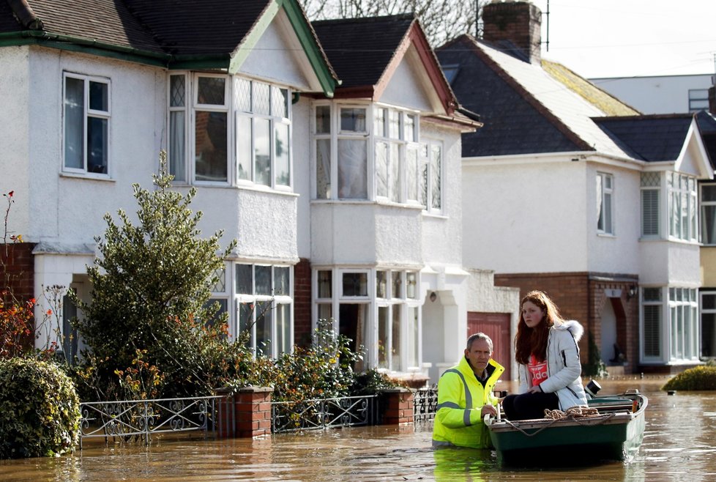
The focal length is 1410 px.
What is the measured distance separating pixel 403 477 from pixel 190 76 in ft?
37.6

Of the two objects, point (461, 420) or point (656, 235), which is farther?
point (656, 235)

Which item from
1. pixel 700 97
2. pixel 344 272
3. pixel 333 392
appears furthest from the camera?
pixel 700 97

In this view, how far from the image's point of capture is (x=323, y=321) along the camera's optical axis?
25.2 metres

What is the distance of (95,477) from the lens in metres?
13.7

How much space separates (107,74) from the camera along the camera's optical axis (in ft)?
73.1

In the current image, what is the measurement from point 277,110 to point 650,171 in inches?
743

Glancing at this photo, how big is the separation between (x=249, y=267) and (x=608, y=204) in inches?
698

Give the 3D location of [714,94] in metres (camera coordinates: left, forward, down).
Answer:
(-12.96, 51.44, -5.34)

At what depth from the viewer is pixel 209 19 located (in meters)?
23.8

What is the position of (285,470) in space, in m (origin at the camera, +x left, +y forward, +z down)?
(0.73, 14.23, 2.31)

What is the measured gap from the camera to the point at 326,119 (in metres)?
26.8

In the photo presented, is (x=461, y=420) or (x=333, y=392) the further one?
(x=333, y=392)

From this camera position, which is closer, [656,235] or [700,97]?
[656,235]

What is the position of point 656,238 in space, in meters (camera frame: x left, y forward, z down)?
(-8.55, 40.50, -0.07)

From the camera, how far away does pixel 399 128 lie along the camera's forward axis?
91.7 ft

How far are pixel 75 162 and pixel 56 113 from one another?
2.86 feet

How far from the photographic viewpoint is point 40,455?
15.8 meters

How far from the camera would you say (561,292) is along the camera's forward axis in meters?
37.8

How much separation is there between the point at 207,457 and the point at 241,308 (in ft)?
26.0

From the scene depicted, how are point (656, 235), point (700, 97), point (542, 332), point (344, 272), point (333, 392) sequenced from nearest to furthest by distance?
point (542, 332), point (333, 392), point (344, 272), point (656, 235), point (700, 97)

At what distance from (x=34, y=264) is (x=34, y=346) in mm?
1370

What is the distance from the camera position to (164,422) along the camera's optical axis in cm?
1797
